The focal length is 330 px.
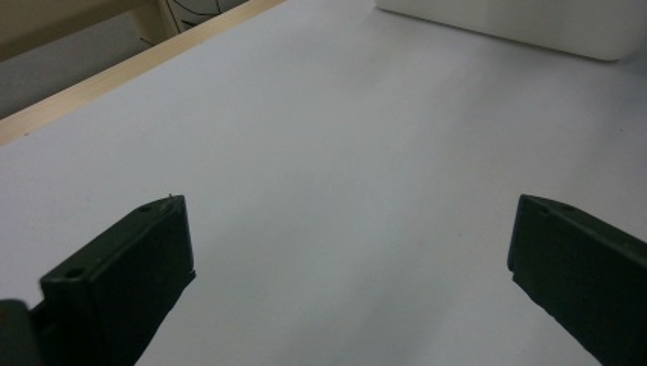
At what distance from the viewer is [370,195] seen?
22.9 centimetres

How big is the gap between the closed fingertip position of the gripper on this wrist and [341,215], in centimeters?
10.8

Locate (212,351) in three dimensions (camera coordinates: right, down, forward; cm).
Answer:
(-5.8, 8.8, 17.1)

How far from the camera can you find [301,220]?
22.1 cm

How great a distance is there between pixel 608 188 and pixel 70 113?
457mm

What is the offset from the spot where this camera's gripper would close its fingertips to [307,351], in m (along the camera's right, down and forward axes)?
(-0.018, 0.078, 0.054)

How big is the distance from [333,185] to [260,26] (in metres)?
0.28

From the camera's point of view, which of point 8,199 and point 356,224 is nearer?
point 356,224

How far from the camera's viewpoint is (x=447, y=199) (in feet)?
0.73

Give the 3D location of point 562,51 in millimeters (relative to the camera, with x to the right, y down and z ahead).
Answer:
(223, -124, 307)

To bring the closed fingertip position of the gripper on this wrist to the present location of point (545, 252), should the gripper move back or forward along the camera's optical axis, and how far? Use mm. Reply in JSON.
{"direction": "back", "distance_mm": 31}

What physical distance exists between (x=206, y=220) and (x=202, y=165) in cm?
5.6

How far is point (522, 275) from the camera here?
90 millimetres

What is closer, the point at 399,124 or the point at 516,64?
the point at 399,124

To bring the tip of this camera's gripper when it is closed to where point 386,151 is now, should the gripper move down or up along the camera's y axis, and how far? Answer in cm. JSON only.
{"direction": "up", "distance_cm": 3.2}

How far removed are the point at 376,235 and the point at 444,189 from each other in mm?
60

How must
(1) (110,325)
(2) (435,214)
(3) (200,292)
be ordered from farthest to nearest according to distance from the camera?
(2) (435,214) → (3) (200,292) → (1) (110,325)

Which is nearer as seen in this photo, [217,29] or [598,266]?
[598,266]

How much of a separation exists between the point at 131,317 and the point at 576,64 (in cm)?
38.1

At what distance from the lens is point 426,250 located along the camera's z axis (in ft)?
0.65

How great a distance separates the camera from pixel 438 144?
0.26m

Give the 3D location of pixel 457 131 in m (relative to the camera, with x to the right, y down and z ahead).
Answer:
(0.106, -0.041, 0.262)

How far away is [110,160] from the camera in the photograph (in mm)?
276

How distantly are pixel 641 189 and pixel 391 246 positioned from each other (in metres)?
0.17

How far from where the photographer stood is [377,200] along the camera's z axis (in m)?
0.23

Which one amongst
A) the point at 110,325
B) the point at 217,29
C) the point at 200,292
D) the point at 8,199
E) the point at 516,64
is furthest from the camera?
the point at 217,29

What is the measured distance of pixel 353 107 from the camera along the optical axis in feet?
0.96
